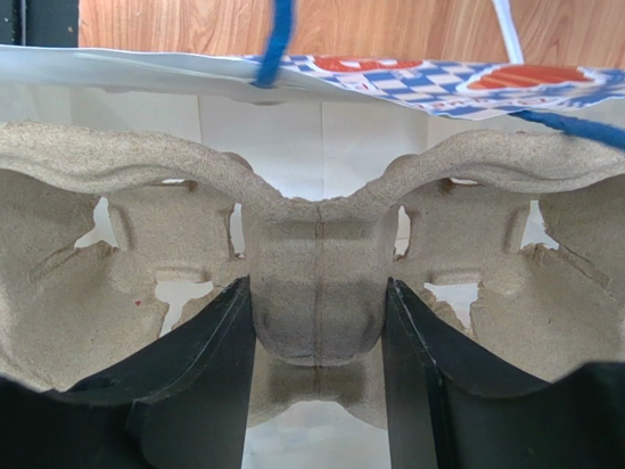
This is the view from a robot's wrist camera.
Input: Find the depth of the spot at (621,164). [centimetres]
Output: 11.4 centimetres
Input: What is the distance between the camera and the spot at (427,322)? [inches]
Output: 4.1 inches
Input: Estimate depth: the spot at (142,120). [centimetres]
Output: 36.5 centimetres
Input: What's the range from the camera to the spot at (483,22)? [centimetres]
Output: 39.5 centimetres
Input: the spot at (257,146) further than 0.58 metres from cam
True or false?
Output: false
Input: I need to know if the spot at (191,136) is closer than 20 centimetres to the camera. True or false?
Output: false
